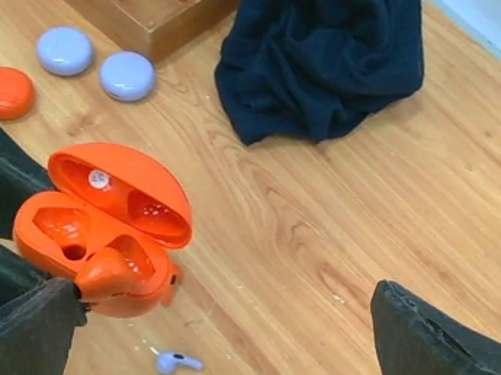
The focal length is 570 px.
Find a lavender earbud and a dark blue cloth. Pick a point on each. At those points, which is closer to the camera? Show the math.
Lavender earbud: pixel (173, 361), depth ≈ 40.2 cm
Dark blue cloth: pixel (324, 29), depth ≈ 48.5 cm
Depths: 40.2 < 48.5
Answer: lavender earbud
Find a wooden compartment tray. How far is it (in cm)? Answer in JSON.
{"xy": [193, 10], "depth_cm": 52.5}
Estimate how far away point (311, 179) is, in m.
0.508
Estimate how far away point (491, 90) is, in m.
0.604
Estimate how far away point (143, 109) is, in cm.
51.1
